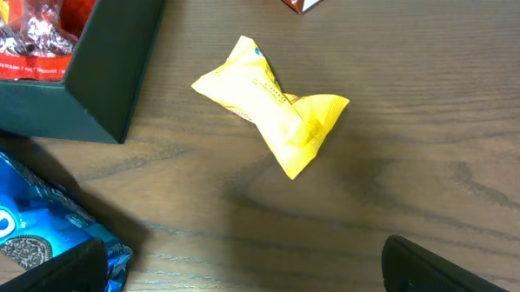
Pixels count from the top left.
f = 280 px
[request] For alignment with the yellow wrapper seen at column 293, row 120, would you move the gripper left or right?
A: left
B: right
[reply] B
[request] Measured only along the gripper's pointing direction, how far away from the fingertips is the yellow wrapper seen at column 293, row 120?
A: 2.0 inches
B: 4.2 inches
C: 0.4 inches
D: 0.9 inches
[reply] B
[request] Is the blue Oreo packet seen at column 23, row 215 at a distance of less than 3 inches from the tips of the gripper fingers?
A: Yes
B: No
[reply] B
